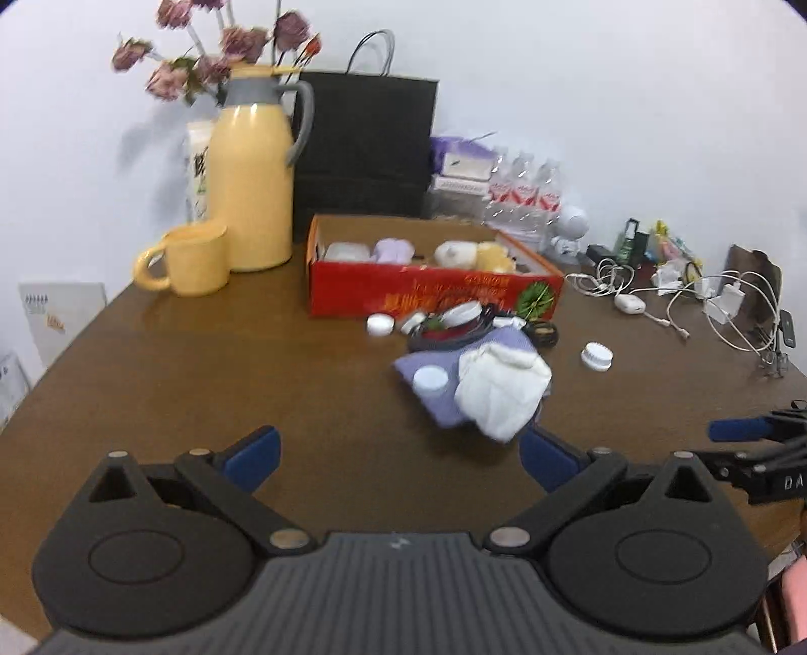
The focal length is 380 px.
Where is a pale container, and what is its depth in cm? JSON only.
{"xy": [346, 251], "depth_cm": 52.3}
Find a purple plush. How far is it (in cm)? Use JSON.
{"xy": [394, 250], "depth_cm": 52.5}
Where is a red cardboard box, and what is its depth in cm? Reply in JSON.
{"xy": [434, 295], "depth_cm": 44.4}
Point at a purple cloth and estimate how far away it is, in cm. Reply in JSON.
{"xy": [434, 393], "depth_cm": 30.3}
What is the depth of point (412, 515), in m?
0.230
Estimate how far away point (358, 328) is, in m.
0.422
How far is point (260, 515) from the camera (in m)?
0.066
